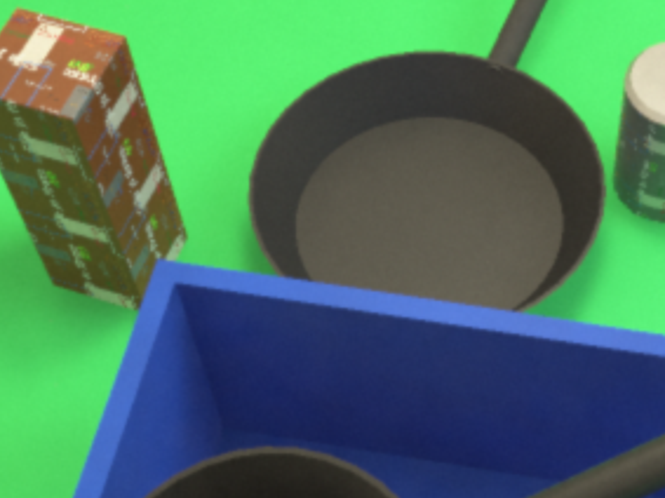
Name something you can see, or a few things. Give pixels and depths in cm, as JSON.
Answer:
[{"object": "pan", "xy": [438, 167], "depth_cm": 102.1}]

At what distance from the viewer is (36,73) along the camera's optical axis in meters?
0.835

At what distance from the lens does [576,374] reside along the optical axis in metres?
0.762

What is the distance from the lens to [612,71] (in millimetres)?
1064

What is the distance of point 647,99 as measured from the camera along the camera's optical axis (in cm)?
90.3

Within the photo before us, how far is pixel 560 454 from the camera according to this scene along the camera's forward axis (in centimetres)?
84.2

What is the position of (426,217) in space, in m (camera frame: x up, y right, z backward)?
(0.022, 0.066, -0.997)

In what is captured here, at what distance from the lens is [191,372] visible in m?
0.832

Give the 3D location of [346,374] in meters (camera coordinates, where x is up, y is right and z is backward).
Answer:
(-0.072, 0.008, -0.821)

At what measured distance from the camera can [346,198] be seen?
101.2 cm

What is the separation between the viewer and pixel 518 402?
2.632 ft
